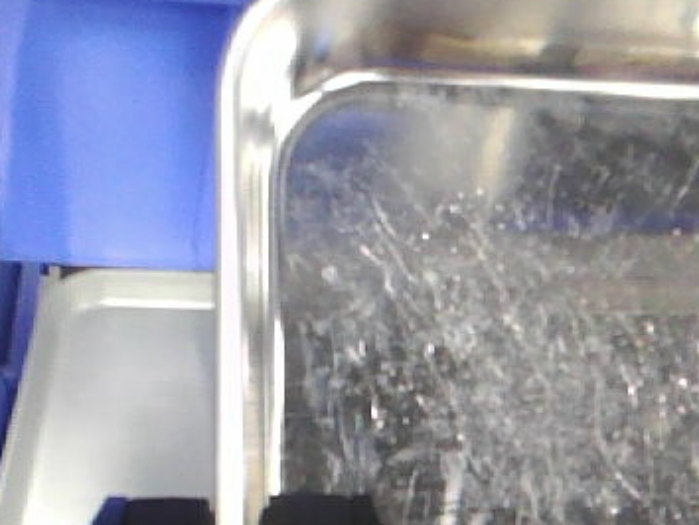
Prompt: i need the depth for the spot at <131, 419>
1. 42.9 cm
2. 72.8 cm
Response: 1.

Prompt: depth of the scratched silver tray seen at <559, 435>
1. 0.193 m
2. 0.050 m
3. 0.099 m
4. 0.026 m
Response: 1.

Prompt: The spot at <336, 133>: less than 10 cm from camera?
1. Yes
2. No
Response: 2.

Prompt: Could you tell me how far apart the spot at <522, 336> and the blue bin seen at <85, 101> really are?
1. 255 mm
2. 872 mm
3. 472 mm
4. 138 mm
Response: 1.

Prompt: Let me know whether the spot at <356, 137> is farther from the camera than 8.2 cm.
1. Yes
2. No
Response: 1.

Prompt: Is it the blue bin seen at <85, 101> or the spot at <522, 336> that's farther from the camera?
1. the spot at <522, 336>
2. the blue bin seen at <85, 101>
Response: 2.

